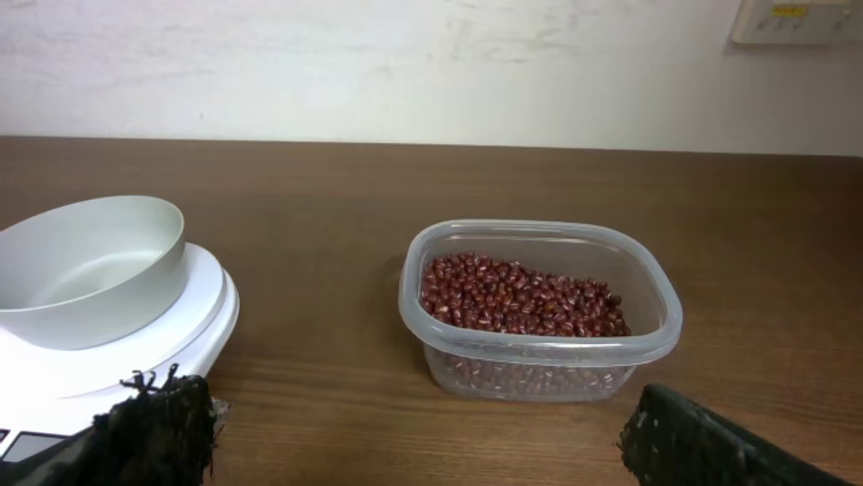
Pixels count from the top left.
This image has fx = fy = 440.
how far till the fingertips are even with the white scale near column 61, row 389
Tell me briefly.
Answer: 12 centimetres more.
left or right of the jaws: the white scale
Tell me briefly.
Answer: Left.
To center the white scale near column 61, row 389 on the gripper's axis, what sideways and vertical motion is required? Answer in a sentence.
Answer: It's 21 centimetres to the left and 11 centimetres down.
